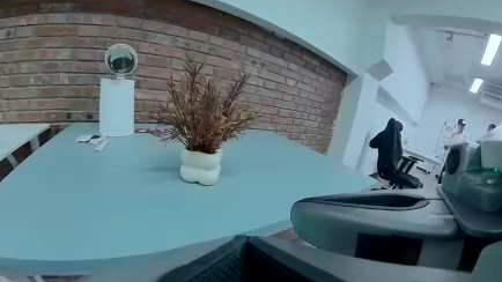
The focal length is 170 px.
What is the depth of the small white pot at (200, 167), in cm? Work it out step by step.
Actual size ≈ 8.8 cm
Edges: (181, 167), (220, 167)
Apparent size = 220 - 181 = 39 px
Depth = focal length × actual size / apparent size = 170 × 8.8 / 39 = 38.4 cm
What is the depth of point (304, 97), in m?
1.31
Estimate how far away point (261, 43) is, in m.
0.97
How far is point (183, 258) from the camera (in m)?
0.07
